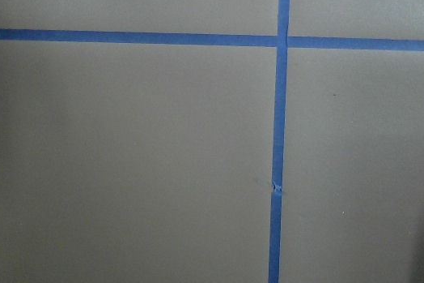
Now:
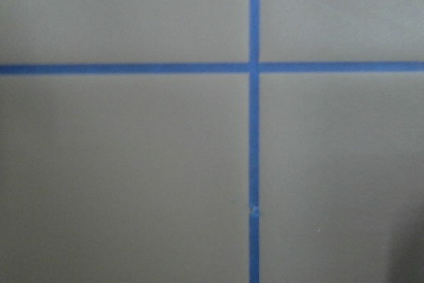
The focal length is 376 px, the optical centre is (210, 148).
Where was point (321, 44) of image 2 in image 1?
[354, 17]
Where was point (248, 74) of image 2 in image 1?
[275, 48]
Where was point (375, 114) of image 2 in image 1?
[407, 94]
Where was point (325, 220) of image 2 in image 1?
[351, 203]
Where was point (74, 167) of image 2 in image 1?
[89, 140]
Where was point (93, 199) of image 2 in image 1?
[109, 175]
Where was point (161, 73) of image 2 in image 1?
[184, 43]
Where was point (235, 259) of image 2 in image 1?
[255, 240]
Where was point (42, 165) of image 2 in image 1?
[56, 137]
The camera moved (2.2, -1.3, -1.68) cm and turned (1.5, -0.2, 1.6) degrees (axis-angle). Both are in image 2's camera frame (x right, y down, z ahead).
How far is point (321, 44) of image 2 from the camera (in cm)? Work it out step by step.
Same point in image 1: (354, 17)
Lens distortion: small
Corrected for the turn = (354, 17) rotated by (-1.5, 0.2, -1.6) degrees = (351, 24)
Disparity in x = 351 - 321 = 30 px
Pixels from centre = 351 - 210 = 141 px
Depth = (focal length × move right - pixels from centre × move ahead) / disparity = (376 × 2.2 - 141 × (-1.68)) / 30 = (827.2 - (-236.88)) / 30 = 1064.08 / 30 = 35.5 cm
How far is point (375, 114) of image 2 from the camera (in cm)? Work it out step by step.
Same point in image 1: (407, 94)
Lens distortion: small
Corrected for the turn = (407, 94) rotated by (-1.5, 0.2, -1.6) degrees = (407, 98)
Disparity in x = 407 - 375 = 32 px
Pixels from centre = 407 - 210 = 197 px
Depth = (focal length × move right - pixels from centre × move ahead) / disparity = (376 × 2.2 - 197 × (-1.68)) / 32 = (827.2 - (-330.96)) / 32 = 1158.16 / 32 = 36.2 cm
